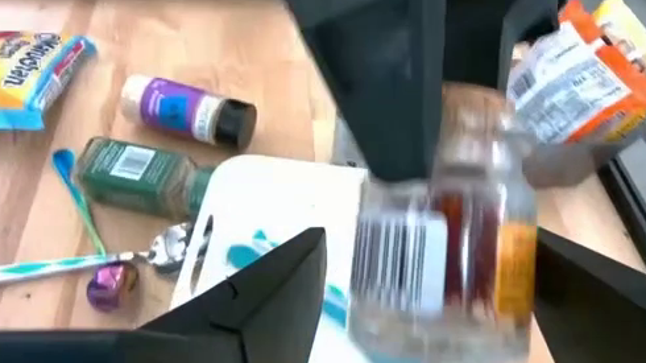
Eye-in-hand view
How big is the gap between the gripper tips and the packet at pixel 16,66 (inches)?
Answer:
Close to 16.2 inches.
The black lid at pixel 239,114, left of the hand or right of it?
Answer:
The answer is left.
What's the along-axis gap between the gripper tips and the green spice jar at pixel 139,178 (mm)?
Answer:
Approximately 206 millimeters.
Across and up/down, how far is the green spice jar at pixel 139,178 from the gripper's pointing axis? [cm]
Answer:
It's 19.6 centimeters left and 6.5 centimeters down in the gripper's frame.
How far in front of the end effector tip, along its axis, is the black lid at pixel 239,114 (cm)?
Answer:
I'd say 27.5 centimeters.
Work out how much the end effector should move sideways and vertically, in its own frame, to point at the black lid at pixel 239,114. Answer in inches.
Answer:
To line the gripper up with the black lid at pixel 239,114 in its own frame, it should move 5.4 inches left and 1.2 inches down.
